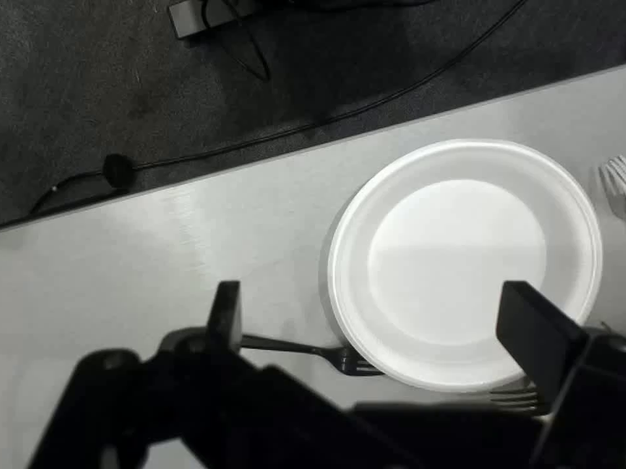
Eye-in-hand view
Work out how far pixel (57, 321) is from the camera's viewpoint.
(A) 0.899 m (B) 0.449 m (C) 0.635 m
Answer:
B
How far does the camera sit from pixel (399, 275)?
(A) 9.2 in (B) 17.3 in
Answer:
B
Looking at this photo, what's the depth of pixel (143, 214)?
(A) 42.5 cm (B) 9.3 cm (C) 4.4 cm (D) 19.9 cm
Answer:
A
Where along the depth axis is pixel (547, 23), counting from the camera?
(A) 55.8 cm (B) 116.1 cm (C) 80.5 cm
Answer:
B
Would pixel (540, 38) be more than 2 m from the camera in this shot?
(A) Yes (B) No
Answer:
B
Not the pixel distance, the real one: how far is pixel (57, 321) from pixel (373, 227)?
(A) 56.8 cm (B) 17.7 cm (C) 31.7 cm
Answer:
C
